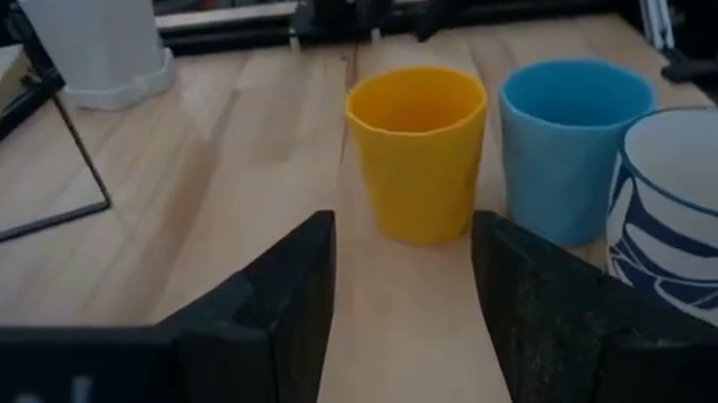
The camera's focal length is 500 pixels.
To line up with the orange mug, the gripper must shift right.
Moving straight along its axis, the tool tip reaches the level of the orange mug after 17.2 cm.
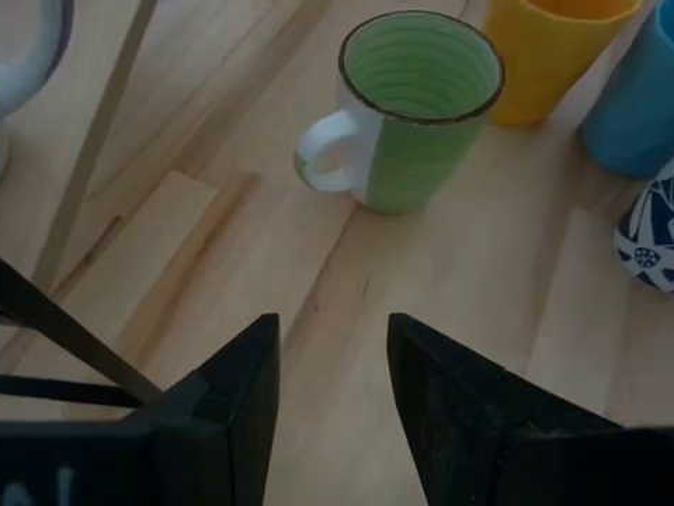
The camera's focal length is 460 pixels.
To line up with the green mug, the gripper must shift right.
Moving straight along its axis, the tool tip reaches the level of the green mug after 20.7 cm.
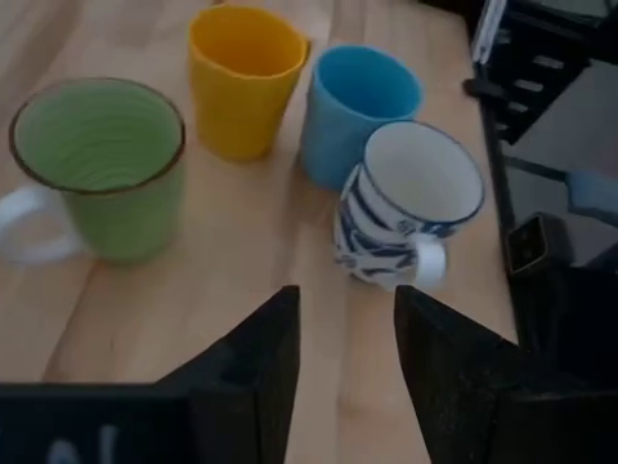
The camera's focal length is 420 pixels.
To line up with the white leaf mug @ (x=407, y=205), the gripper must shift right.
Moving straight along its axis, the tool tip reaches the level of the white leaf mug @ (x=407, y=205) after 16.3 cm.
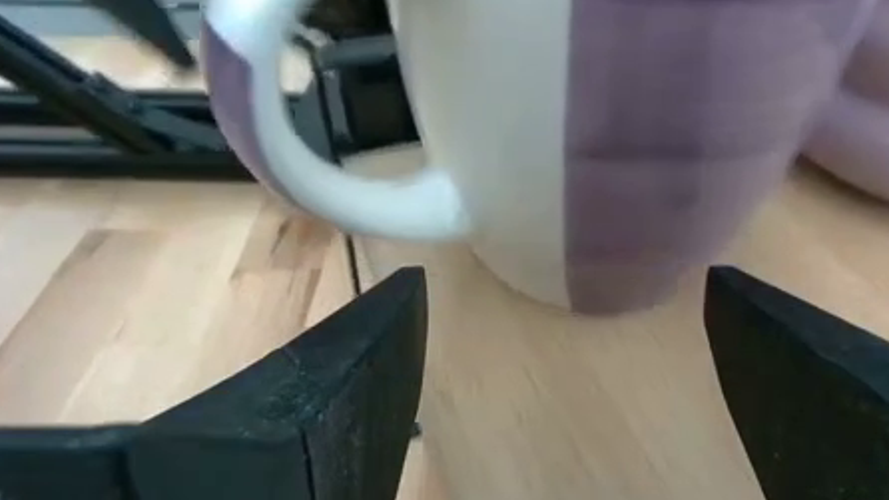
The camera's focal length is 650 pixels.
To line up with the handled purple mug @ (x=678, y=56), the gripper must shift right.
